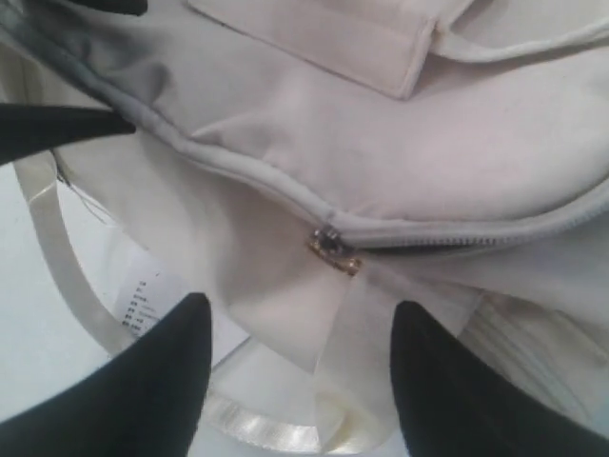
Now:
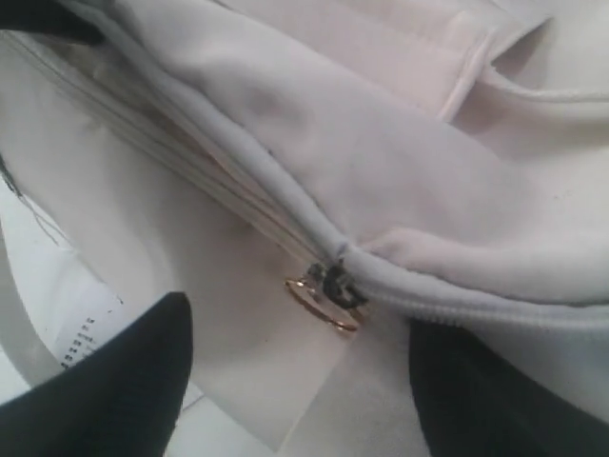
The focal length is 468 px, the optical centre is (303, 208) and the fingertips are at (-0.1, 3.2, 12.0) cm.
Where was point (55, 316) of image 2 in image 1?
[112, 283]
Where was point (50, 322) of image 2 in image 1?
[109, 288]
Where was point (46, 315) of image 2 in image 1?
[104, 283]
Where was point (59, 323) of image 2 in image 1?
[116, 288]
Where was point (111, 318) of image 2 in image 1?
[160, 279]
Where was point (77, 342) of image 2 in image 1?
[134, 303]
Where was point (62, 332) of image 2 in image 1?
[120, 296]
